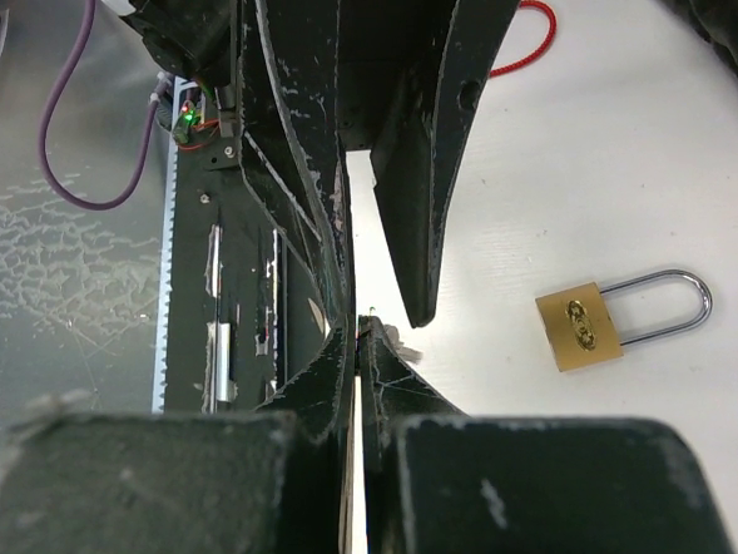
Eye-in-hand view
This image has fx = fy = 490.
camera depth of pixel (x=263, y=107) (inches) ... 6.4
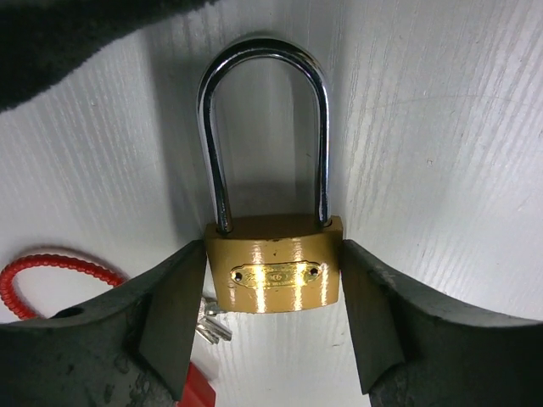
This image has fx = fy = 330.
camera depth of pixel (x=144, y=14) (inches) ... 3.9
